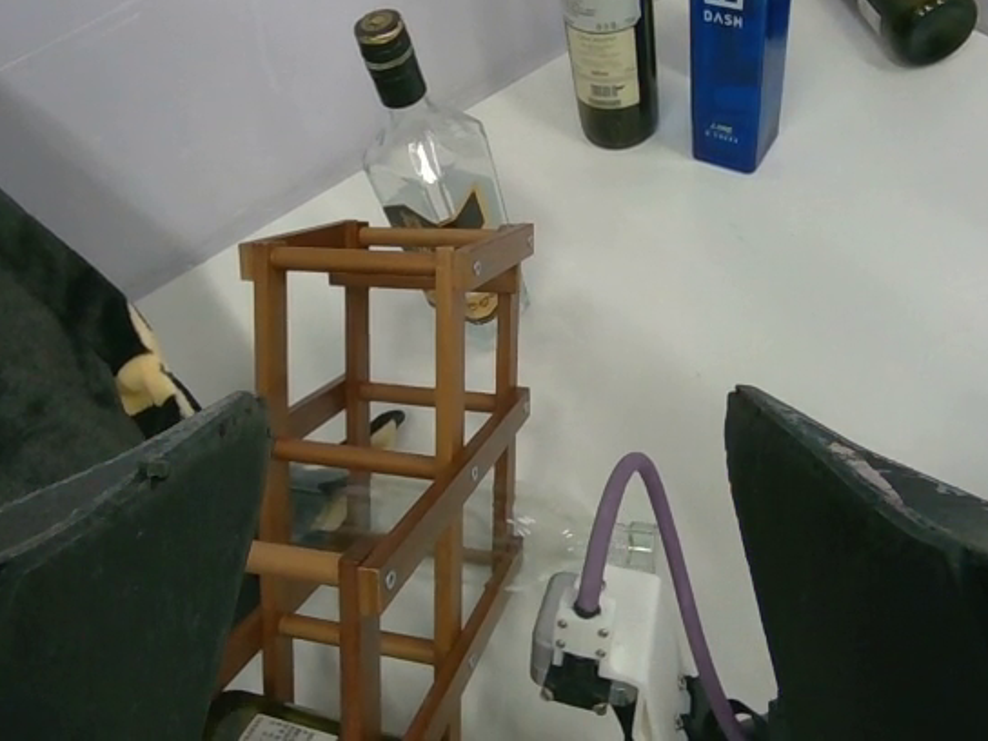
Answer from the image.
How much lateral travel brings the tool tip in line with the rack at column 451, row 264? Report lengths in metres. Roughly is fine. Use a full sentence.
The TCP must translate sideways to align with the rack at column 451, row 264, by 0.02m left.
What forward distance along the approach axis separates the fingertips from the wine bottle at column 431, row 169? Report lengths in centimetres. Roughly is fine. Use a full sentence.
The forward distance from the fingertips along the gripper's axis to the wine bottle at column 431, row 169 is 30cm.
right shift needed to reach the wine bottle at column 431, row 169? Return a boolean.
False
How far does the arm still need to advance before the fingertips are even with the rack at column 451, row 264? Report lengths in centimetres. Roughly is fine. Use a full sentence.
The approach depth from the fingertips to the rack at column 451, row 264 is about 17cm.
